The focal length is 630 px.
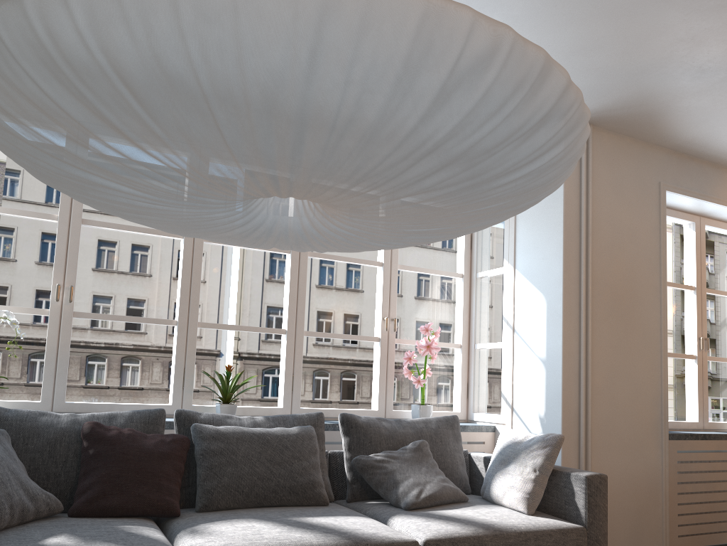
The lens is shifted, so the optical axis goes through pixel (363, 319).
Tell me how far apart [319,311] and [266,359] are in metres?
6.08

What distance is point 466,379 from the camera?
15.3 feet

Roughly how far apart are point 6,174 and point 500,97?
206 ft

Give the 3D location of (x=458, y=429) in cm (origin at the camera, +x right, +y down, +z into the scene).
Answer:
(59, 68, 388)

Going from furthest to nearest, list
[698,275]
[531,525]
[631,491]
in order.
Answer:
[698,275], [631,491], [531,525]

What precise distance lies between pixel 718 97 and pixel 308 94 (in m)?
3.50

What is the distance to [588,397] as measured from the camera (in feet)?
12.7

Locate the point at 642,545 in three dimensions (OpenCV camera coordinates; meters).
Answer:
(1.80, 1.45, 4.04)

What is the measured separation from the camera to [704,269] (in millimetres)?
4900

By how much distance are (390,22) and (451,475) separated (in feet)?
10.0

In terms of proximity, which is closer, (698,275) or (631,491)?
(631,491)

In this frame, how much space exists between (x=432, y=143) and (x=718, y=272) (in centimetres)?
5324

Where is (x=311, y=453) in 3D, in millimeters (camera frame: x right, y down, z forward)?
(-267, 684, 3218)

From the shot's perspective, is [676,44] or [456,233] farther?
[676,44]

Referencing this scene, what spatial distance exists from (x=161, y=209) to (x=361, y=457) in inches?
84.2

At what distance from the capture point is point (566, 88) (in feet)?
3.87

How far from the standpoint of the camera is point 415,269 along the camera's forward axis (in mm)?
4551

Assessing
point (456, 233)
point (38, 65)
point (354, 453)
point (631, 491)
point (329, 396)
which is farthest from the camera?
point (329, 396)

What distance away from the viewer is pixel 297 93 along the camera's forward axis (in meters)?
1.03

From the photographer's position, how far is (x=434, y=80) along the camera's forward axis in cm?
104

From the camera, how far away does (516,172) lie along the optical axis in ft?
4.47

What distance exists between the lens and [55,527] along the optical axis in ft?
7.98

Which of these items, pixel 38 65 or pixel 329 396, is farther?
pixel 329 396
